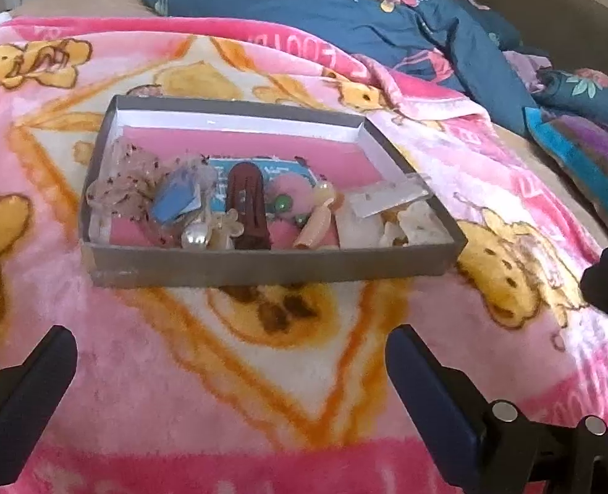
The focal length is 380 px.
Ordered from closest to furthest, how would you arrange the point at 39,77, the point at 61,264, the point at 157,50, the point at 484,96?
the point at 61,264
the point at 39,77
the point at 157,50
the point at 484,96

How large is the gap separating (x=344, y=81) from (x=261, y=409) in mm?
525

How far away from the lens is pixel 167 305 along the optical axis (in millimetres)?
229

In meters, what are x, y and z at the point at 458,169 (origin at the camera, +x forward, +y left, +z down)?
(0.494, -0.220, -0.103)

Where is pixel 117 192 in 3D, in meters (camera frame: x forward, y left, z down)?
(0.241, 0.129, -0.038)

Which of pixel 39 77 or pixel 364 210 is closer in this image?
pixel 364 210

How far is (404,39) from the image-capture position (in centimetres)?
67.7

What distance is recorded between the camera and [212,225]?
0.246m

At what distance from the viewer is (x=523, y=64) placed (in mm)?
999

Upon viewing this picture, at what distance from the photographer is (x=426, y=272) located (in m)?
0.320

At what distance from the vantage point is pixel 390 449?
0.203m

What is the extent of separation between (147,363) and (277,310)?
93 millimetres

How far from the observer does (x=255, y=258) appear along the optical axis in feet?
0.778

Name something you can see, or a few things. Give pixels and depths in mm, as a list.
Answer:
- blue packet [175, 202]: 234 mm
- grey shallow box [267, 266]: 248 mm
- ribbed peach clip [316, 229]: 300 mm
- spotted bow [125, 185]: 247 mm
- brown hair clip [246, 205]: 314 mm
- blue floral duvet [384, 6]: 619 mm

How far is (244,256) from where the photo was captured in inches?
9.14

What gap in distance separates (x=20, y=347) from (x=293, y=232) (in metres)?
0.221

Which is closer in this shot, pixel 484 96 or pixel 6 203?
pixel 6 203

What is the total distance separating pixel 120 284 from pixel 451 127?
59.8cm
